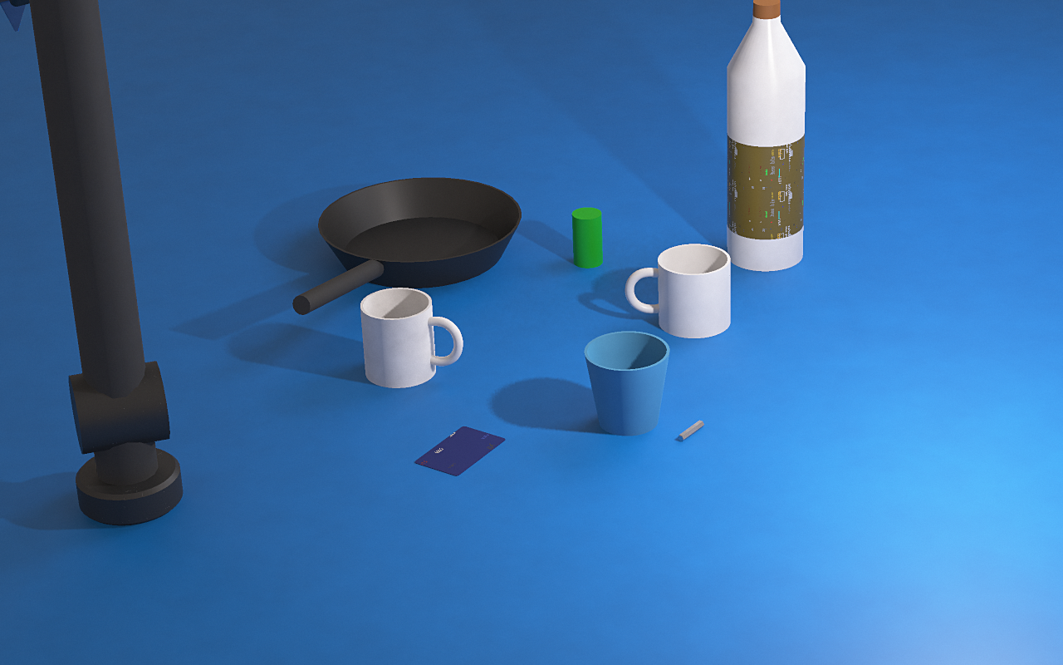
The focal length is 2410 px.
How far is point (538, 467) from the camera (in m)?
2.399
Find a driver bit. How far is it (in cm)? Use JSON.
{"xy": [691, 431], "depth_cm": 244.1}
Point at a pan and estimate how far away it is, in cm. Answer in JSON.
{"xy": [413, 235], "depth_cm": 289.1}
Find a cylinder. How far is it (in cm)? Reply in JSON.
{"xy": [587, 238], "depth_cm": 278.3}
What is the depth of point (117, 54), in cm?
349.8
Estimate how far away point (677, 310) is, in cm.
262.5
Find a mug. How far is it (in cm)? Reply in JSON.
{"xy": [688, 291], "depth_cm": 260.9}
